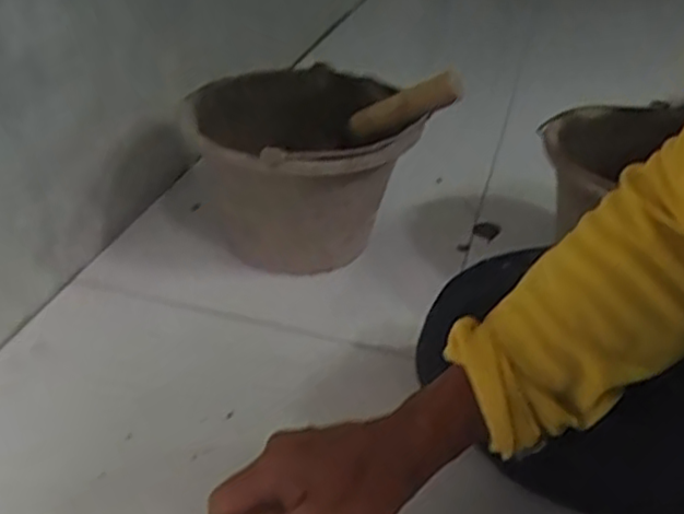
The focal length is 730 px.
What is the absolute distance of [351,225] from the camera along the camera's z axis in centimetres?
77.9

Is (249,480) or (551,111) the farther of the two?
(551,111)

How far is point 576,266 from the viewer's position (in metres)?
0.431

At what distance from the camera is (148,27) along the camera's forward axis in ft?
2.601

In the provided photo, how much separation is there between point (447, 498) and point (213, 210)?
49.8 cm

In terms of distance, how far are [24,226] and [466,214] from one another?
512 millimetres

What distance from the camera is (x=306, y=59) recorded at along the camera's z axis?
4.542ft

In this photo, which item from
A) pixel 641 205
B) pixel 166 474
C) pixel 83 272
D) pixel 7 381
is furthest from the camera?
pixel 83 272

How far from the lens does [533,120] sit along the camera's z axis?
2096mm

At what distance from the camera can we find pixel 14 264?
667 mm

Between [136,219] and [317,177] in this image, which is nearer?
[317,177]

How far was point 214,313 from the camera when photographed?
2.482 feet

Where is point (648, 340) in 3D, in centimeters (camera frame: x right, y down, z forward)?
(17.9, 4.9, 42.5)

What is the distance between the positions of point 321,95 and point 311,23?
560mm

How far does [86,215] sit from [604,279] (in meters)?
0.559

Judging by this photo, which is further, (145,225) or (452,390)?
(145,225)

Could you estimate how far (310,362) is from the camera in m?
0.682

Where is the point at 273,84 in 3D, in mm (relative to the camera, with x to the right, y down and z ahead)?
(-79, -200, 845)

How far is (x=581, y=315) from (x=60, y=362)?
50.1 centimetres

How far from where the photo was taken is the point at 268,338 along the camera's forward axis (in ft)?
2.311

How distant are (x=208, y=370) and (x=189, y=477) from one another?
0.366 feet

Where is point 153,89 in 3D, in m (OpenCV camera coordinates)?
(-0.221, -0.197, 0.854)

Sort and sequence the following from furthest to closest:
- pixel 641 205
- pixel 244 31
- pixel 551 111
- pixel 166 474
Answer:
pixel 551 111 → pixel 244 31 → pixel 166 474 → pixel 641 205
